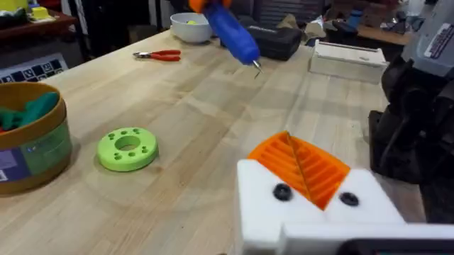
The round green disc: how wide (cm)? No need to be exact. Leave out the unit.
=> 9
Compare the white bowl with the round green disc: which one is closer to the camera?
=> round green disc
